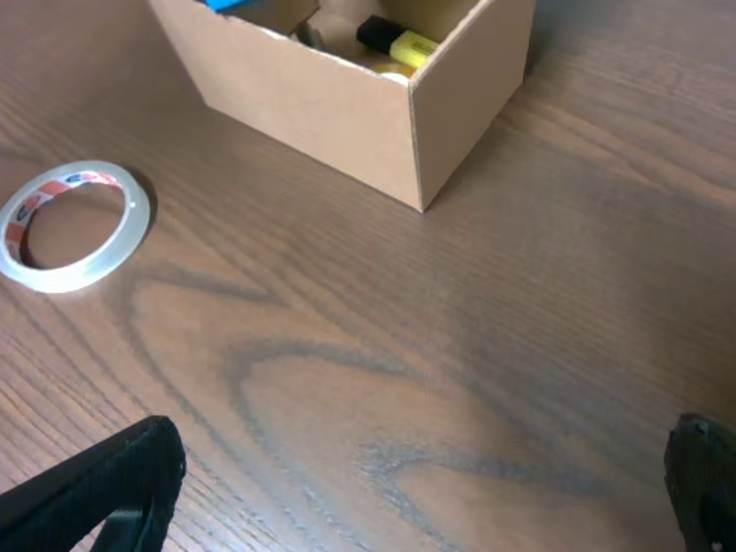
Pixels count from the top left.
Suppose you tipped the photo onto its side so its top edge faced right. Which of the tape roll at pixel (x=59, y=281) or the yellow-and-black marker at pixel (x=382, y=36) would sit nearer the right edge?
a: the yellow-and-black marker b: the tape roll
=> a: the yellow-and-black marker
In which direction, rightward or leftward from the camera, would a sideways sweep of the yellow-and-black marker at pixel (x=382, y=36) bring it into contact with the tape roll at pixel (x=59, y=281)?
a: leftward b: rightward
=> a: leftward
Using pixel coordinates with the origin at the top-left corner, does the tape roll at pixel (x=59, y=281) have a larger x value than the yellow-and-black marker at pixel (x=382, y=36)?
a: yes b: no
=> b: no
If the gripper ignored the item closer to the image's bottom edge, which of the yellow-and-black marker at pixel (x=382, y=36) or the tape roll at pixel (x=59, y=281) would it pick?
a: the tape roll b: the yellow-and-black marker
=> b: the yellow-and-black marker
